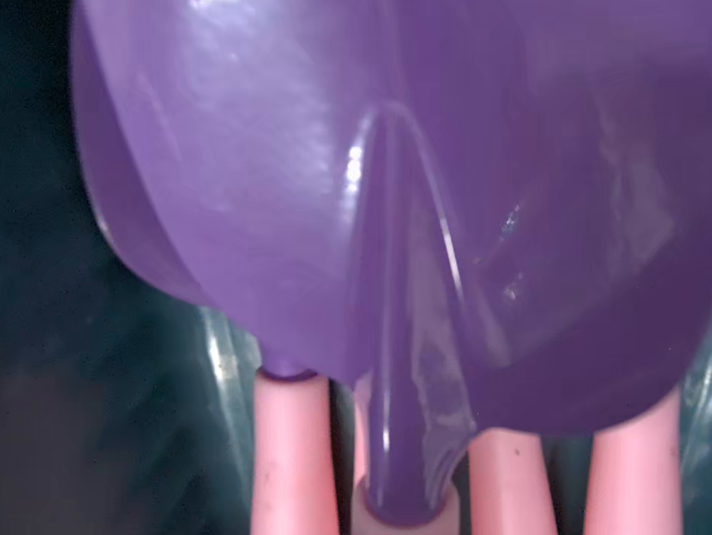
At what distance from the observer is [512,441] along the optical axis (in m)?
0.115

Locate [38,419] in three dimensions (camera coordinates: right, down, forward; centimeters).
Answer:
(-5.5, 2.5, 9.5)

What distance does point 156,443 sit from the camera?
0.412 feet

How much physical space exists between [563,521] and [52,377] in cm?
12.8

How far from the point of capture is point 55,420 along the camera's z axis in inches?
3.90

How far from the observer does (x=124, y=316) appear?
0.115 meters

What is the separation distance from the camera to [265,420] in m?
0.121

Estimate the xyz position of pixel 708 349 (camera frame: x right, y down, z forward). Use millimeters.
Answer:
(89, 19, 117)

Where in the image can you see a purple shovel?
(459,96)

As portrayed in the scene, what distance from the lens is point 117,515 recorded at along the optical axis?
4.48 inches

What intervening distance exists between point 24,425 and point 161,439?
0.038 metres

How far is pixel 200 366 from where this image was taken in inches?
5.33

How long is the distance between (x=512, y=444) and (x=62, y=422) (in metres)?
0.093

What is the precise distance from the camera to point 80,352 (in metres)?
0.105
